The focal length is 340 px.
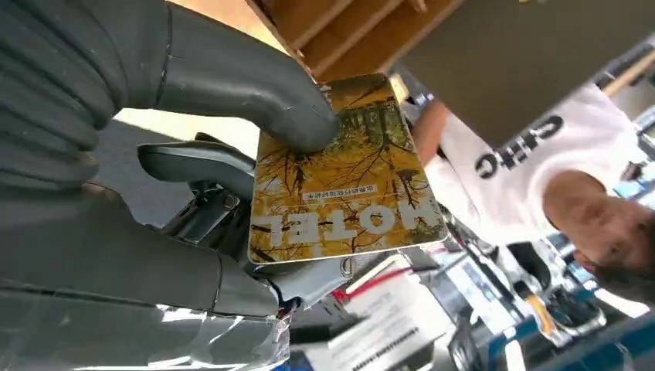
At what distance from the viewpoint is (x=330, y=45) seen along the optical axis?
0.265 meters

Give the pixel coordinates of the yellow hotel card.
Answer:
(347, 174)

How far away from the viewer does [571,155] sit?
666mm

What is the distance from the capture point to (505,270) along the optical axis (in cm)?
165.9

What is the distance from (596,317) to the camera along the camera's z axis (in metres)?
1.624
